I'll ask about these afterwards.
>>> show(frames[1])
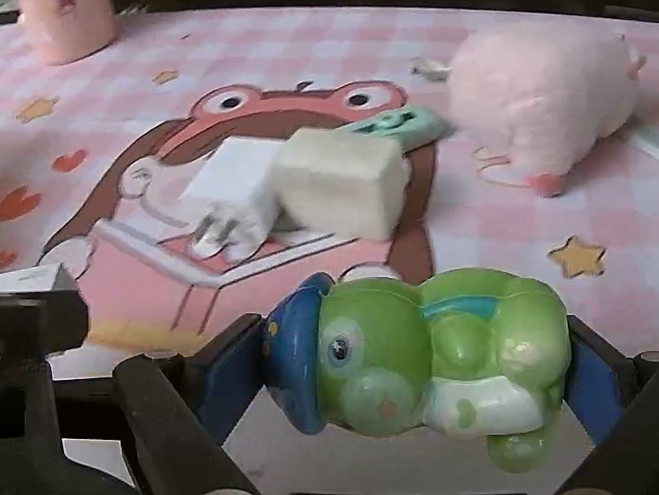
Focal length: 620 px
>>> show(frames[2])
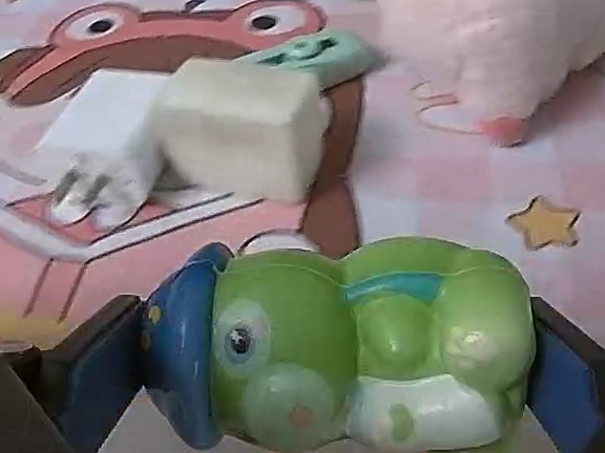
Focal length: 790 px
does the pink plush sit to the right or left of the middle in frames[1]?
right
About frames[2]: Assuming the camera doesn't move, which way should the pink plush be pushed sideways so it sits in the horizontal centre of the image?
left
